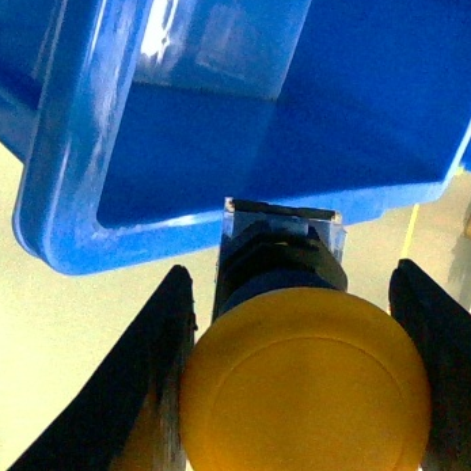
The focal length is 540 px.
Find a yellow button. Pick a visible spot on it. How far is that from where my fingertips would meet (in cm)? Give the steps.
Where the fingertips would meet: at (280, 276), depth ≈ 10.2 cm
Yellow button: at (304, 383), depth ≈ 7.5 cm
Forward = object depth - fingertip depth = 7.5 - 10.2 = -2.7 cm
Right of the fingertips ≈ 0.1 cm
Down from the fingertips ≈ 1.0 cm
Straight-line distance = √(forward² + right² + down²) = √((-2.7)² + 0.1² + 1.0²) = 2.9 cm
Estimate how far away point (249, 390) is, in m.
0.076
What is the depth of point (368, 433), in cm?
7.5
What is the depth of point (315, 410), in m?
0.075
